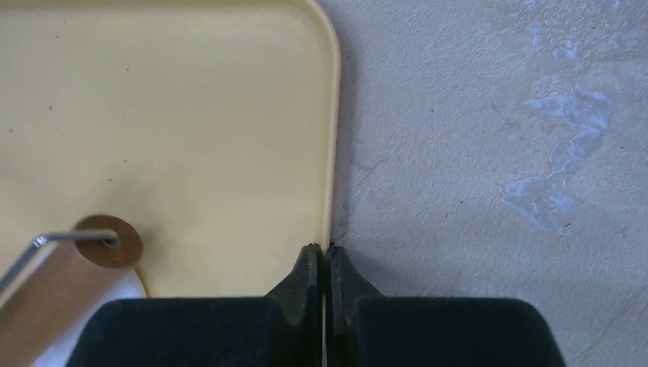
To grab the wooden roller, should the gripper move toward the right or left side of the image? Left
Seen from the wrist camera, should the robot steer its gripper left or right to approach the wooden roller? Left
